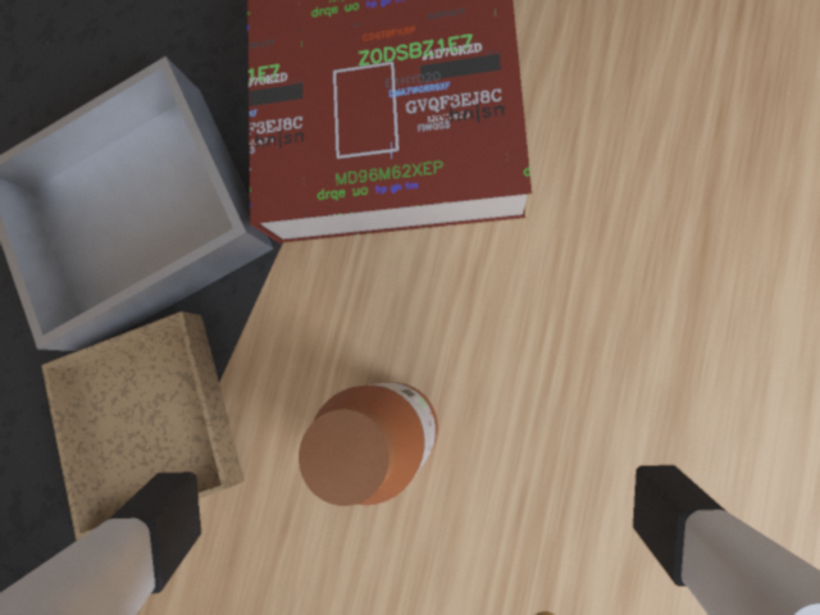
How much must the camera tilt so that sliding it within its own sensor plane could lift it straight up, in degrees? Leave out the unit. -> 78
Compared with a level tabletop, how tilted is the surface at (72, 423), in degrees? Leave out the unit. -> 90
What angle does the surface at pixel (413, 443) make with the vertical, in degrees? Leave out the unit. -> 26
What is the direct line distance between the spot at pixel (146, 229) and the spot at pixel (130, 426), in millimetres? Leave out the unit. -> 109
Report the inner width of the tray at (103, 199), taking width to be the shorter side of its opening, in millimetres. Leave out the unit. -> 100
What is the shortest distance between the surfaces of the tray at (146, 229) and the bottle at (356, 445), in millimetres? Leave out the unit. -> 95
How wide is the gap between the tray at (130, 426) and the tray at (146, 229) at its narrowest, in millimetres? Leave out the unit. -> 4
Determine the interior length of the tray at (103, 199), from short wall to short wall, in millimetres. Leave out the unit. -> 113
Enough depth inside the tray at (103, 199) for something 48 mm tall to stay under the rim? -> Nope
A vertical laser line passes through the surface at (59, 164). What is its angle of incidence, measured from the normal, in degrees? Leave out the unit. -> 89
